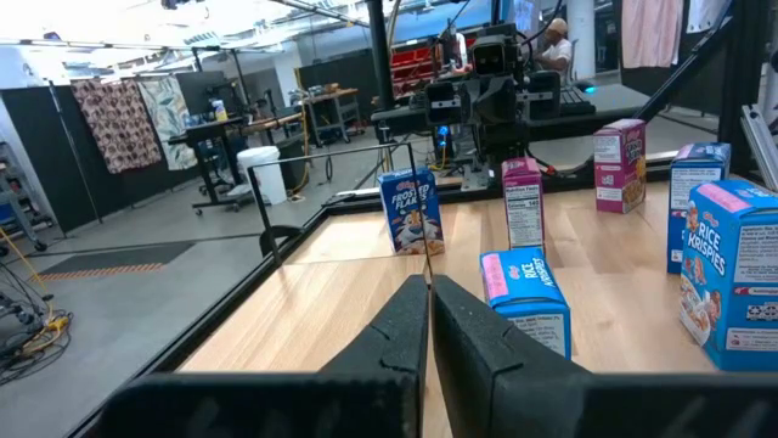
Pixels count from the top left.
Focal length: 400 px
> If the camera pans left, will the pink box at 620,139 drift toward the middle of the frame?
no
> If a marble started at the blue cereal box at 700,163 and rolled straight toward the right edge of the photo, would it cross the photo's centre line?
no
